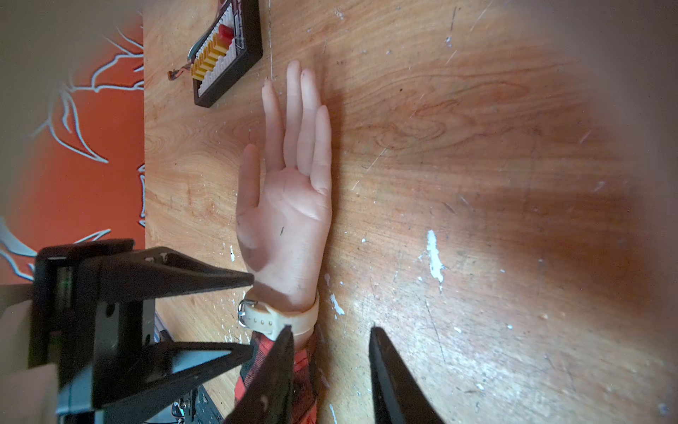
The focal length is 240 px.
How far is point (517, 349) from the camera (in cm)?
11.7
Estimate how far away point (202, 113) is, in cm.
36.2
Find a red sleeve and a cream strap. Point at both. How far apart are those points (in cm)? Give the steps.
Red sleeve: at (304, 401), depth ≈ 18.7 cm
Cream strap: at (260, 317), depth ≈ 17.8 cm
Difference in the image plane ≈ 7.3 cm
Depth difference = 18.7 - 17.8 = 0.9 cm
Distance = sqrt(difference in the image plane^2 + depth difference^2) = sqrt(7.3^2 + 0.9^2) = 7.4 cm
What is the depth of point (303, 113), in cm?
18.7
